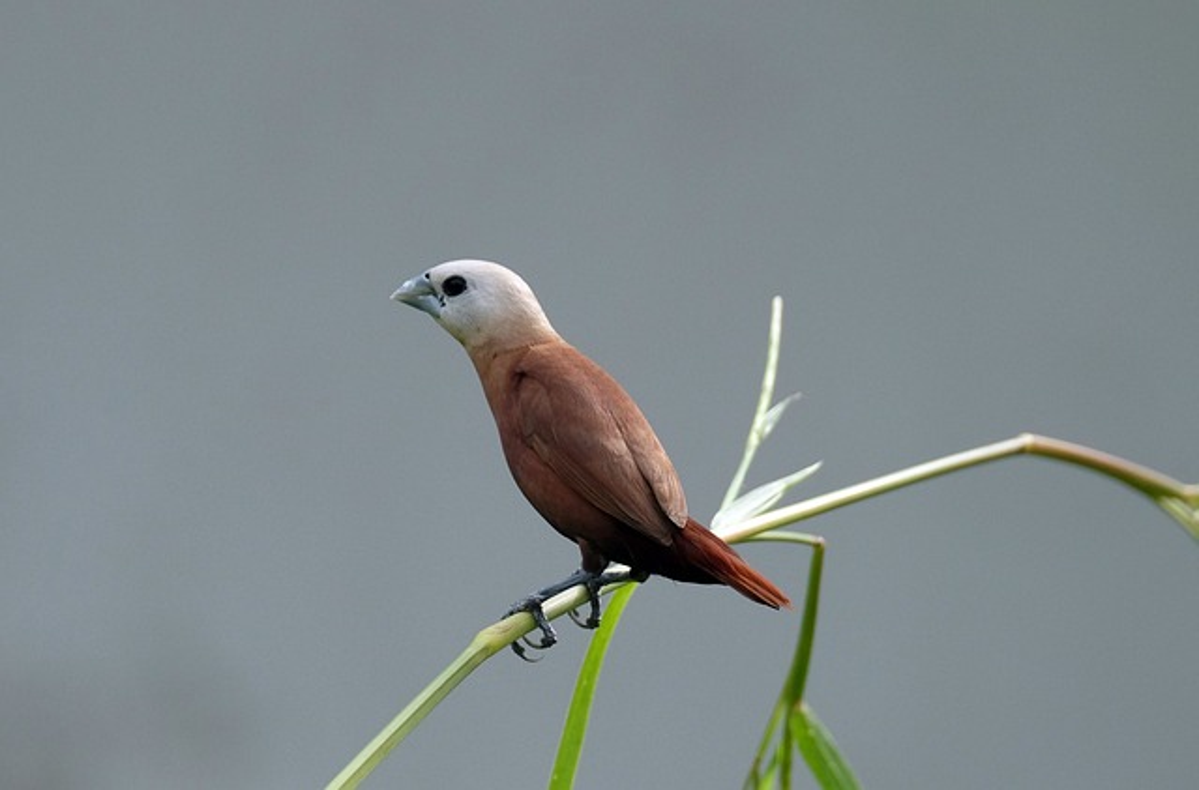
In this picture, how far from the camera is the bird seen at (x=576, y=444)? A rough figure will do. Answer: 49 centimeters
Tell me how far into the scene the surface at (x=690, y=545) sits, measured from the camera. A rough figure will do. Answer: 49 centimeters
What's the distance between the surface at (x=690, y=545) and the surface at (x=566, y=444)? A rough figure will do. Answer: 3 centimeters
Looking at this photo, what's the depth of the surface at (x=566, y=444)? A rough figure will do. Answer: 49 centimeters
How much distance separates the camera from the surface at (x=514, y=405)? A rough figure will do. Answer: 51 centimeters
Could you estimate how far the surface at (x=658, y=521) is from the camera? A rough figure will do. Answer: 49 centimeters
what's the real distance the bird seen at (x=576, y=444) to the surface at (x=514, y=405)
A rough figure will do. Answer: 2 centimeters
